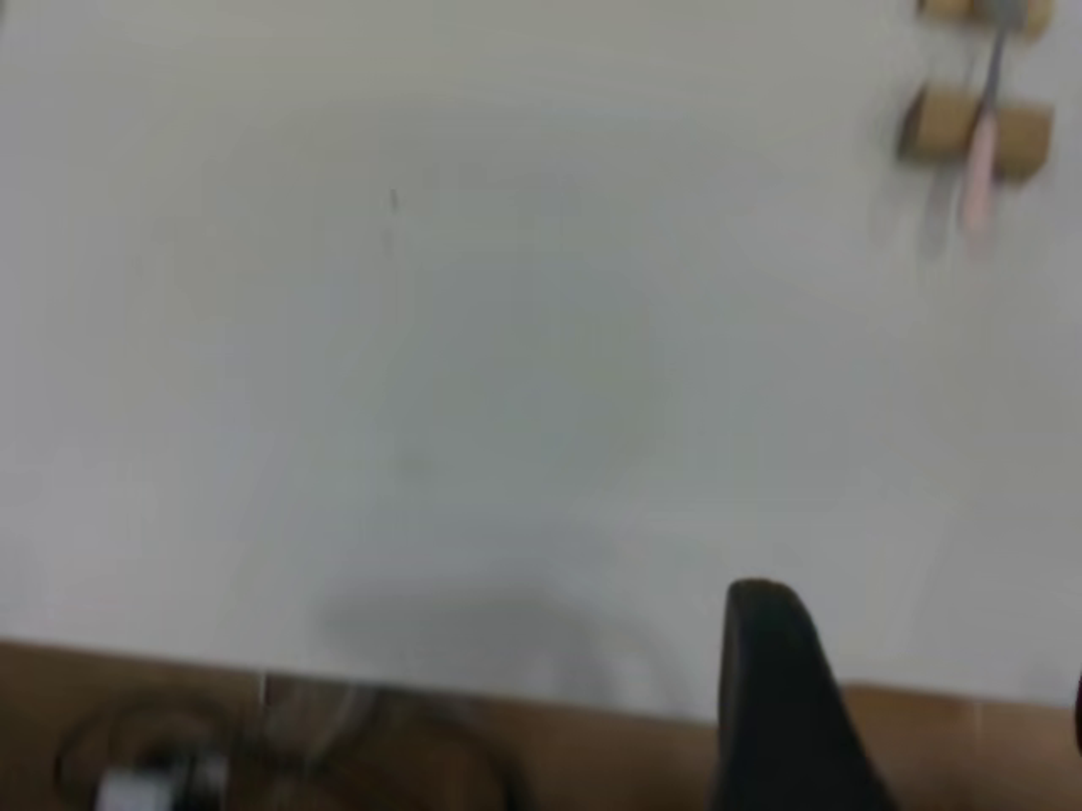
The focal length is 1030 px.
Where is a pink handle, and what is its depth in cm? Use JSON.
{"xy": [986, 136], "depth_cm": 46.7}
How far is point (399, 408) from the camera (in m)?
0.47
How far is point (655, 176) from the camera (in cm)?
49.8
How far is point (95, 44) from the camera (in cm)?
51.6
